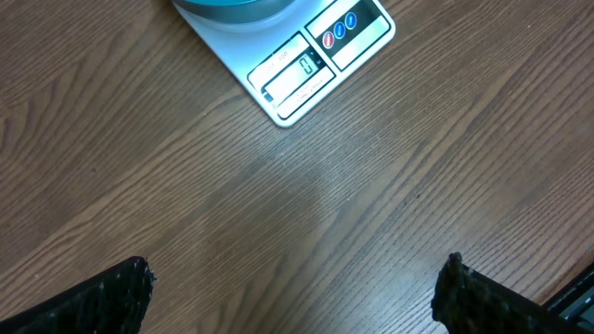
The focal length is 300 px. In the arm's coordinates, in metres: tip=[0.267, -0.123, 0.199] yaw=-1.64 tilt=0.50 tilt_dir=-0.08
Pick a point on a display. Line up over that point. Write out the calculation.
Display: at (300, 70)
Going straight down, the gripper lands at: (296, 210)
Gap right in the image ≈ 0.002 m
Gap up in the image ≈ 0.134 m
Image right, in the arm's axes = (cos(yaw), sin(yaw)) = (cos(-1.64), sin(-1.64)) = (-0.069, -0.998)
Image up, in the arm's axes = (-sin(yaw), cos(yaw)) = (0.998, -0.069)
Move = gap right · image right + gap up · image up = 0.002 · (-0.069, -0.998) + 0.134 · (0.998, -0.069) = (0.134, -0.011) m
Target = tip + move = (0.267, -0.123) + (0.134, -0.011) = (0.401, -0.134) m
Distance to move = √(0.134² + (-0.011)²) = 0.134 m
Lined up already (within 0.02 m)? 0.134 ≥ 0.02, so no
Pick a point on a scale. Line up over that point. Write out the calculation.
Scale: at (291, 54)
Going straight down, the gripper lands at: (296, 210)
Gap right in the image ≈ -0.006 m
Gap up in the image ≈ 0.149 m
Image right, in the arm's axes = (cos(yaw), sin(yaw)) = (cos(-1.64), sin(-1.64)) = (-0.069, -0.998)
Image up, in the arm's axes = (-sin(yaw), cos(yaw)) = (0.998, -0.069)
Move = gap right · image right + gap up · image up = -0.006 · (-0.069, -0.998) + 0.149 · (0.998, -0.069) = (0.149, -0.004) m
Target = tip + move = (0.267, -0.123) + (0.149, -0.004) = (0.416, -0.127) m
Distance to move = √(0.149² + (-0.004)²) = 0.149 m
Lined up already (within 0.02 m)? 0.149 ≥ 0.02, so no
